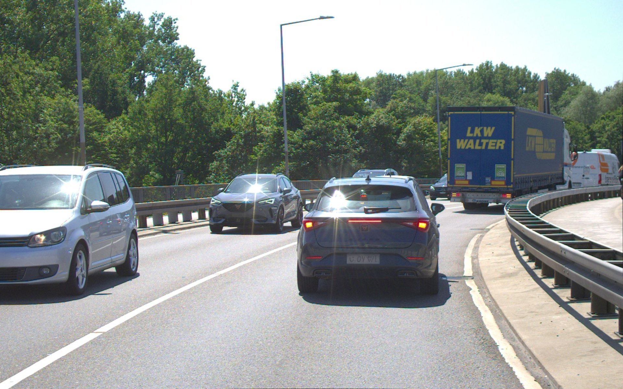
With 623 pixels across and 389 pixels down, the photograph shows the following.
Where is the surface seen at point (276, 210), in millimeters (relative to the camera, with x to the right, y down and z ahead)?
(-827, 497, 28043)

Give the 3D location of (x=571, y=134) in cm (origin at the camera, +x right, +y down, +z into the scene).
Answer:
(1262, -271, 5361)

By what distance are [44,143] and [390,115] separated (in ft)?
79.0

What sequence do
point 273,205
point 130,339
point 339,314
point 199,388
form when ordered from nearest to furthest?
point 199,388, point 130,339, point 339,314, point 273,205

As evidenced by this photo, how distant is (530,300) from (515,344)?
9.24ft

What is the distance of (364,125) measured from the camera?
77757 millimetres

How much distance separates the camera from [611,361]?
27.1 feet

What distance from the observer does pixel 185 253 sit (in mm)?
20907

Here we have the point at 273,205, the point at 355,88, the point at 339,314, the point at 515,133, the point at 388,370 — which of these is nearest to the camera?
the point at 388,370

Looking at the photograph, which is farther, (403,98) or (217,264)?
(403,98)

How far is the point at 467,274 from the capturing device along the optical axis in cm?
1652

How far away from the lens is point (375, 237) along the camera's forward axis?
12536mm

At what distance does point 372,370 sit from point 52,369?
248cm

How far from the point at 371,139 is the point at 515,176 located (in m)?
34.3

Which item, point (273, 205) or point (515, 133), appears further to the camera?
point (515, 133)

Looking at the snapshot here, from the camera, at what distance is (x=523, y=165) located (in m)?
41.4

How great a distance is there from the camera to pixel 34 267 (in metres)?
13.4

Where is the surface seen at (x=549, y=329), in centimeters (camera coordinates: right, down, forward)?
(220, 127, 1019)

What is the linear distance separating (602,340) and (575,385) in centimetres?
178

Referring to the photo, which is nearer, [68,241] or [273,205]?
[68,241]

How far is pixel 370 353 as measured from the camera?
940 centimetres

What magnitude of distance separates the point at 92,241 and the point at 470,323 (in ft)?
17.1

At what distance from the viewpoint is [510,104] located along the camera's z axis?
41.6 metres
